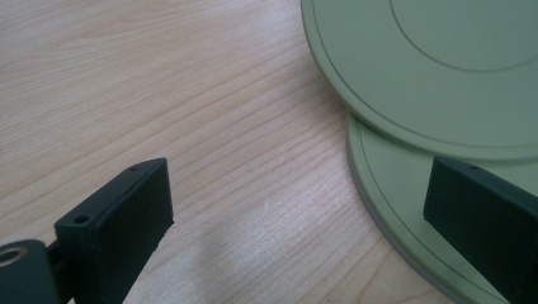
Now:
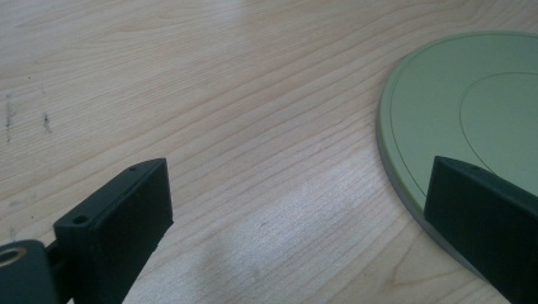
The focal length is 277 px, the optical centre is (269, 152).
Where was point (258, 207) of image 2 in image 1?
[216, 227]
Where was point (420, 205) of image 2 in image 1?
[388, 222]
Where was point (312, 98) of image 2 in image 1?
[279, 104]
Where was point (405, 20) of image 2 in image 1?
hidden
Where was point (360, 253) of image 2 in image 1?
[324, 277]
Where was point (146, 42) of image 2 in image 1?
[107, 49]
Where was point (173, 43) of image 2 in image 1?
[135, 49]
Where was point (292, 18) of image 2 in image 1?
[261, 17]
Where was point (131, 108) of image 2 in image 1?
[87, 121]
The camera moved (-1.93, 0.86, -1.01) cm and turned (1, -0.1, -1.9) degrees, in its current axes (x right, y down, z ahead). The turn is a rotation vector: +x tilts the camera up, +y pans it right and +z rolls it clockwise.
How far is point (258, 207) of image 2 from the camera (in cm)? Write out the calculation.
Match in image 1: (216, 227)
Lens distortion: small
With the camera's turn undone = (216, 227) rotated by (-1, 0.1, 1.9) degrees = (214, 230)
Parallax in x = 214 - 258 = -44 px
Pixels from centre = 214 - 269 = -55 px
Depth = (focal length * move right - pixels from centre * move ahead) / parallax = (277 * (-1.93) - (-55) * (-1.01)) / (-44) = (-534.61 - 55.55) / (-44) = -590.16 / (-44) = 13.4 cm
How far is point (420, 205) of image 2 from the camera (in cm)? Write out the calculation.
Match in image 1: (388, 222)
Lens distortion: small
With the camera's turn undone = (388, 222) rotated by (-1, 0.1, 1.9) degrees = (387, 231)
Parallax in x = 387 - 420 = -33 px
Pixels from centre = 387 - 269 = 118 px
Depth = (focal length * move right - pixels from centre * move ahead) / parallax = (277 * (-1.93) - 118 * (-1.01)) / (-33) = (-534.61 - (-119.18)) / (-33) = -415.43 / (-33) = 12.6 cm
